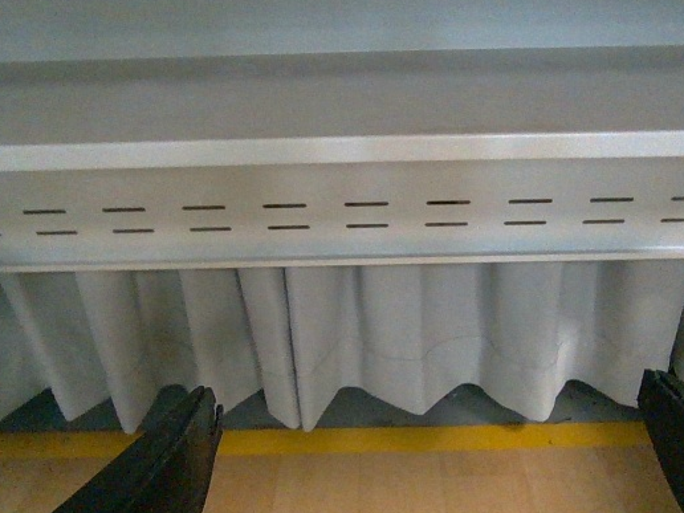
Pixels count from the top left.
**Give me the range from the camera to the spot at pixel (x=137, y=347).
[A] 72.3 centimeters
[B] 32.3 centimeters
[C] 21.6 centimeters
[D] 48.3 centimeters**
A

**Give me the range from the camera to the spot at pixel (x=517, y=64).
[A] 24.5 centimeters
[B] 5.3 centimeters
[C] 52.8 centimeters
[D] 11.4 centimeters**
C

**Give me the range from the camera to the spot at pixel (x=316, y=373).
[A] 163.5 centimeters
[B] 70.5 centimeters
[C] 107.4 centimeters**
B

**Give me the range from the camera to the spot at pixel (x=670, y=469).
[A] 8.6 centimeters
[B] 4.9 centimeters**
A

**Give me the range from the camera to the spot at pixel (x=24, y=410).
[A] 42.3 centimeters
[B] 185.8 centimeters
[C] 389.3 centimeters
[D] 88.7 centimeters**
D

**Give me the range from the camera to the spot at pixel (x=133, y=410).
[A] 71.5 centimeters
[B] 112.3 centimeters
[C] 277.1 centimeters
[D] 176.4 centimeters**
A

